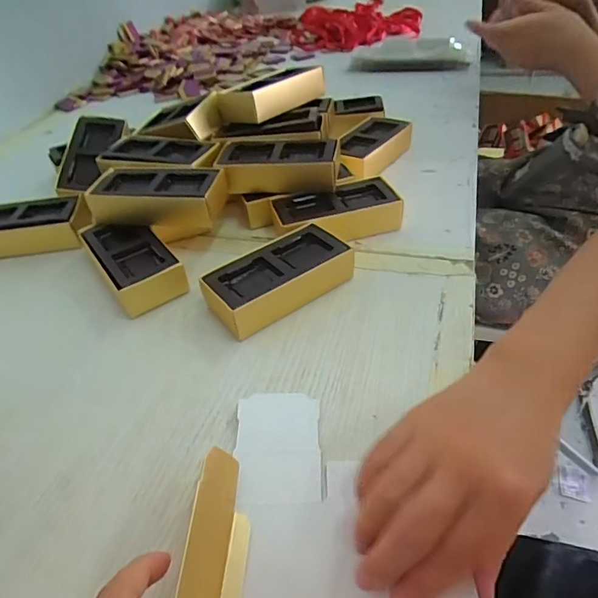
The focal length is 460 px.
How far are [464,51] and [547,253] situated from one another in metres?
0.37

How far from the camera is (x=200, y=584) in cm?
21.5

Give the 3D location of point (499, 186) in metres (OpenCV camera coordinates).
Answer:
(0.355, -0.199, 0.819)

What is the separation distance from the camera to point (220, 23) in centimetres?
110.3

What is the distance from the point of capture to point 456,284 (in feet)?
1.24

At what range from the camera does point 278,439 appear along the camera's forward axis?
28.4 cm

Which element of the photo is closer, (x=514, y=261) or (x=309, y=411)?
(x=309, y=411)

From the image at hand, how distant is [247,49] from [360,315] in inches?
30.76

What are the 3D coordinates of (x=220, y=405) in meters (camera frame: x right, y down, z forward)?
(-0.052, 0.071, 0.309)

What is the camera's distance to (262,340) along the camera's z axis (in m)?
0.35

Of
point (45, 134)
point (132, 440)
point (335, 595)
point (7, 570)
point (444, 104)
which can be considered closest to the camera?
point (335, 595)

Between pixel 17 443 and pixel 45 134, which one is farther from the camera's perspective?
pixel 45 134

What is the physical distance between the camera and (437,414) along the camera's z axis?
230 mm

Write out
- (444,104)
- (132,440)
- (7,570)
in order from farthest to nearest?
(444,104), (132,440), (7,570)

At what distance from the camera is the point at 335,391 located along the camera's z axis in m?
0.31

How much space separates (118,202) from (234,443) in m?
0.24

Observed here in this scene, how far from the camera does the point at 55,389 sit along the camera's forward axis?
0.34 m

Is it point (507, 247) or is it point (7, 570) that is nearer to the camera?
point (7, 570)

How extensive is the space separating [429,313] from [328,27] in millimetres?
860

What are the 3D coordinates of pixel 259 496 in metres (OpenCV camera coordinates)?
(-0.022, 0.110, 0.260)

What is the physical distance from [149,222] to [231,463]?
244 mm

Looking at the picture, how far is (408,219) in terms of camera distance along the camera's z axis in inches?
17.59

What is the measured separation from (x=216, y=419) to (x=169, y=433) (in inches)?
1.23
